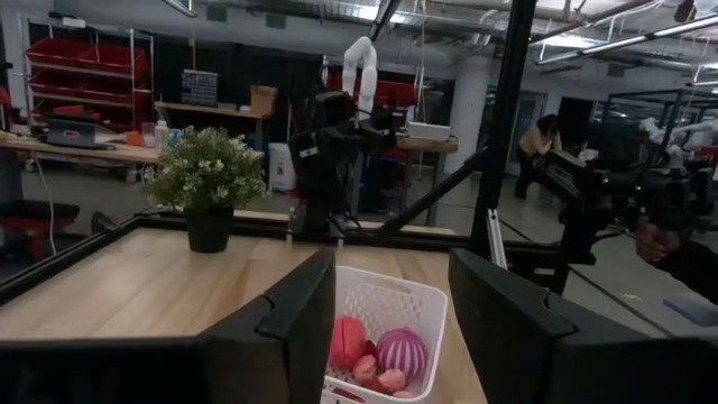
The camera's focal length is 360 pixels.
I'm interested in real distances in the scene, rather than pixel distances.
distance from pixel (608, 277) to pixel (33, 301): 3.84 m
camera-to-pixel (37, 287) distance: 0.50 m
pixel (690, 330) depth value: 2.45 m
